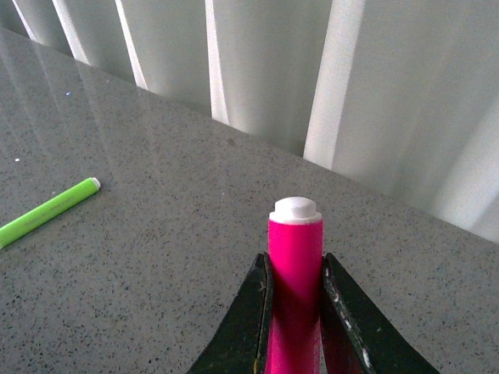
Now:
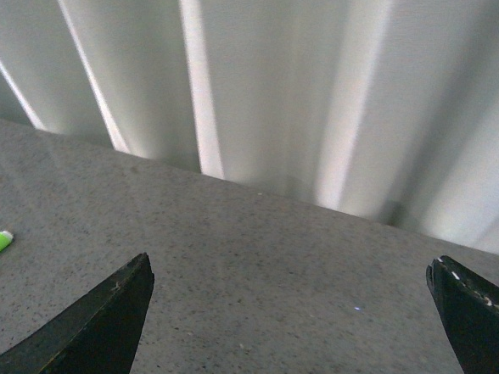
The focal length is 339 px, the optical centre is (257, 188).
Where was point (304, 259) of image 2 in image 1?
[426, 281]
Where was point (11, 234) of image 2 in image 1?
[99, 183]
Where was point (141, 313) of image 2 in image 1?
on the gripper
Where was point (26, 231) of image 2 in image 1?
[114, 183]
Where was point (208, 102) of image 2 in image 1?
[344, 70]
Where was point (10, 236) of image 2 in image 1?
[98, 184]
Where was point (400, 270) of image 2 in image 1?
out of view
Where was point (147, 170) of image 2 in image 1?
[245, 144]
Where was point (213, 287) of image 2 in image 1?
hidden
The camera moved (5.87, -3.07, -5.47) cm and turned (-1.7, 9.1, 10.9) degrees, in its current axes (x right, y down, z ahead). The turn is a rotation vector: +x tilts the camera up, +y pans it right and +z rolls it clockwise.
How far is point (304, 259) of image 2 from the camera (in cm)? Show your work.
In image 1: (426, 281)
Lens distortion: small
Corrected for the turn = (426, 281) rotated by (1.7, -9.1, -10.9) degrees = (375, 238)
Shift in x = 375 − 304 = 71 px
Pixels from centre = 375 − 257 = 118 px
Depth = (focal length × move right − pixels from centre × move ahead) / shift = (339 × 5.87 − 118 × (-5.47)) / 71 = (1989.93 − (-645.46)) / 71 = 2635.39 / 71 = 37.1 cm
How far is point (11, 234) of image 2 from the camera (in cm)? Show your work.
In image 1: (99, 183)
Lens distortion: small
Corrected for the turn = (99, 183) rotated by (1.7, -9.1, -10.9) degrees = (29, 210)
Shift in y = 210 − 234 = -24 px
Pixels from centre = 210 − 188 = 22 px
Depth = (focal length × move down − pixels from centre × move ahead) / shift = (339 × (-3.07) − 22 × (-5.47)) / (-24) = (-1040.73 − (-120.34)) / (-24) = -920.39 / (-24) = 38.3 cm
